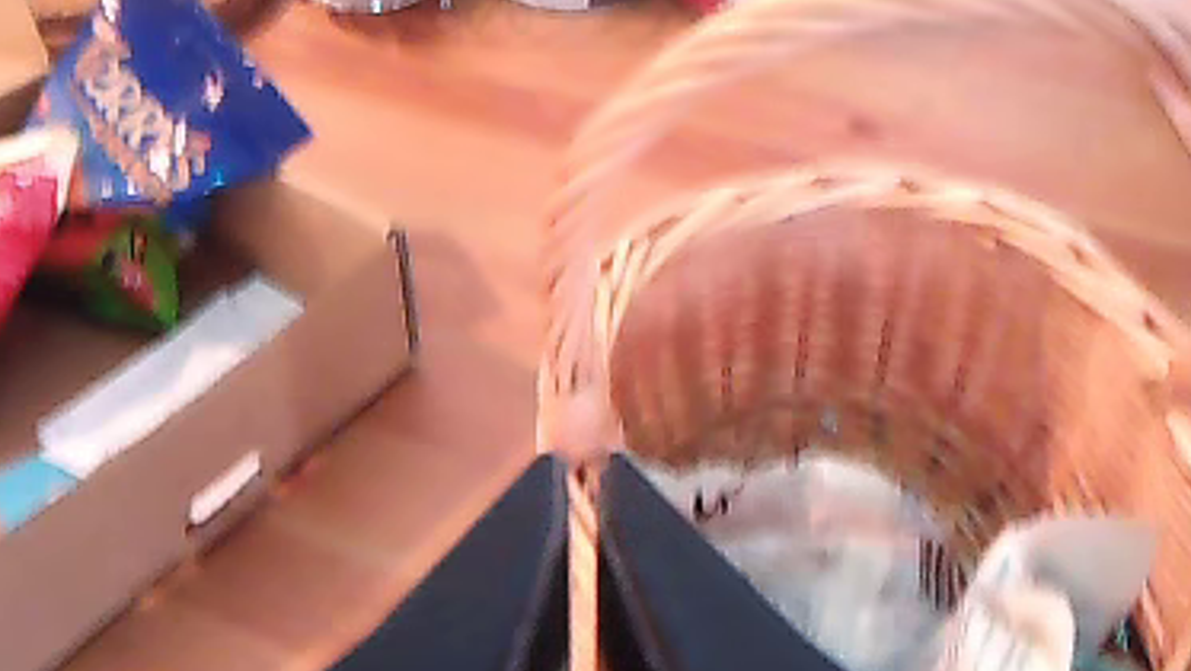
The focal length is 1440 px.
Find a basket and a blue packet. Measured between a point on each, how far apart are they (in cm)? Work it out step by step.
Basket: at (930, 317), depth ≈ 46.4 cm
Blue packet: at (170, 107), depth ≈ 53.7 cm
Difference across the image ≈ 27.3 cm
Depth difference = 53.7 - 46.4 = 7.3 cm
Straight-line distance = √(difference across the image² + depth difference²) = √(27.3² + 7.3²) = 28.3 cm
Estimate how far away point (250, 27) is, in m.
0.765
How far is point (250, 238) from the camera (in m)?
0.586
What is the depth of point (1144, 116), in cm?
68.4
